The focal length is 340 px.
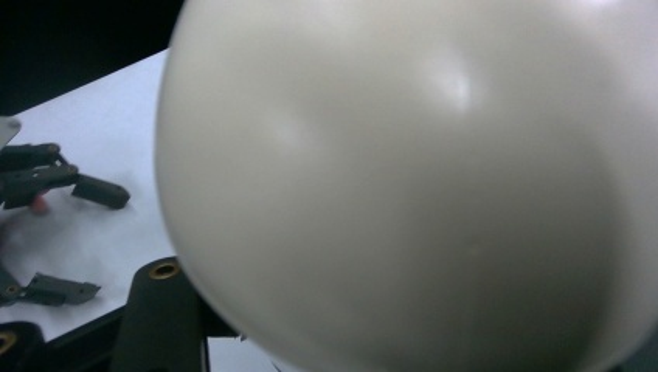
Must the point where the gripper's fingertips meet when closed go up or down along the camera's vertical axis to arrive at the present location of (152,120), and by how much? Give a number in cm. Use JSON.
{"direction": "up", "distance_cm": 7.9}

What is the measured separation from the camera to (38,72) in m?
0.474

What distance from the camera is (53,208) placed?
0.998 feet

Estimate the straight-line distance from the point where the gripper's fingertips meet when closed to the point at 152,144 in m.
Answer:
0.309

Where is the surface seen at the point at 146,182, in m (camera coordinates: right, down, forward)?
(-0.173, -0.003, 0.320)

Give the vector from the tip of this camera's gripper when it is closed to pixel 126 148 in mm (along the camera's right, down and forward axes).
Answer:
(-218, -45, 235)

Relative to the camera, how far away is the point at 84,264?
0.271m

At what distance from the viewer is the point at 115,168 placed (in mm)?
332

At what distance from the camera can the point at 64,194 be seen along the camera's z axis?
31.3 centimetres

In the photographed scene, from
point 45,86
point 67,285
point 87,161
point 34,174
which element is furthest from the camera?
point 45,86

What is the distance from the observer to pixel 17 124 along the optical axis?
0.214m

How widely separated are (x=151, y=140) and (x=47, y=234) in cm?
12.5

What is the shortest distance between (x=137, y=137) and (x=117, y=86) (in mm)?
104

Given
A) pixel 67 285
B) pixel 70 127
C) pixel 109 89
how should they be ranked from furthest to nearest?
pixel 109 89
pixel 70 127
pixel 67 285

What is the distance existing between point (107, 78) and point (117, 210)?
0.707 feet

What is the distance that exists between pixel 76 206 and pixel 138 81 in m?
0.185

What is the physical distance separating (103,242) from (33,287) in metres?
0.068

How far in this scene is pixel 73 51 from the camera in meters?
0.503

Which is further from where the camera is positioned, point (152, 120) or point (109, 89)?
point (109, 89)

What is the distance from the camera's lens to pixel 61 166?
27.0 cm

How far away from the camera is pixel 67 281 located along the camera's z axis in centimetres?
23.1

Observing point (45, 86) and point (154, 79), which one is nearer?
point (154, 79)

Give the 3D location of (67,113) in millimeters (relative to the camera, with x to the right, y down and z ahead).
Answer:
(-298, -82, 383)

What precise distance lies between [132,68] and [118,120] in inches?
3.86

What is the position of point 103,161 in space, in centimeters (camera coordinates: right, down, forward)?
(-22.7, -2.4, 33.8)

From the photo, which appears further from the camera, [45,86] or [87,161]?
[45,86]
